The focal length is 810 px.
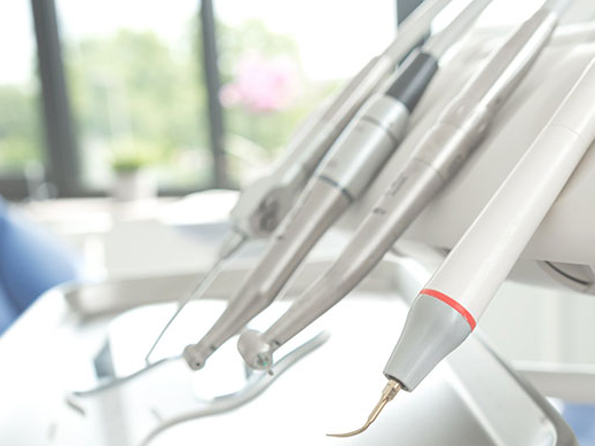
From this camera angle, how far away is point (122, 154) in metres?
2.23

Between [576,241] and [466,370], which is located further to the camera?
[466,370]

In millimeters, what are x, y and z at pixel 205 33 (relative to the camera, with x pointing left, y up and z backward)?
(244, 500, -2169)

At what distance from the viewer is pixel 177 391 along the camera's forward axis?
0.34 metres

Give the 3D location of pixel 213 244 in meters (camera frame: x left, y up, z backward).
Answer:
(0.18, -0.05, -1.70)

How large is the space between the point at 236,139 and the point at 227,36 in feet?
0.91

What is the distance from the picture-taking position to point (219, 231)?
1.59 m

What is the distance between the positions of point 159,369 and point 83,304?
0.16m

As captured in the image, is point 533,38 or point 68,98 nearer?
point 533,38

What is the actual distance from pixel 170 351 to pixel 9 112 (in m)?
2.25

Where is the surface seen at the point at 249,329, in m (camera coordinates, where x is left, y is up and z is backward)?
(0.02, -0.04, -0.27)

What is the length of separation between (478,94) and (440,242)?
0.05 meters

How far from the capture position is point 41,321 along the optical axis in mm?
461

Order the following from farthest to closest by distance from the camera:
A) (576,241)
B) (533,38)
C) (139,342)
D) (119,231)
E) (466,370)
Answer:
(119,231) > (139,342) > (466,370) > (533,38) > (576,241)

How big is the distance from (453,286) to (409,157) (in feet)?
0.24

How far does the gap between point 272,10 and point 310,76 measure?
0.20 metres

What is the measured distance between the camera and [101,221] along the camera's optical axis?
212 centimetres

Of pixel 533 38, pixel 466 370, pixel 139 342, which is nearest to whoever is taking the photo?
pixel 533 38

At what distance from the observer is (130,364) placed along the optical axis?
375mm

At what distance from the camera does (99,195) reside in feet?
7.87

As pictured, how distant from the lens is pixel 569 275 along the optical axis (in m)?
0.27

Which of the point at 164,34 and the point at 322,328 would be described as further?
the point at 164,34

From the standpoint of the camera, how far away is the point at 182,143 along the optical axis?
2338 mm
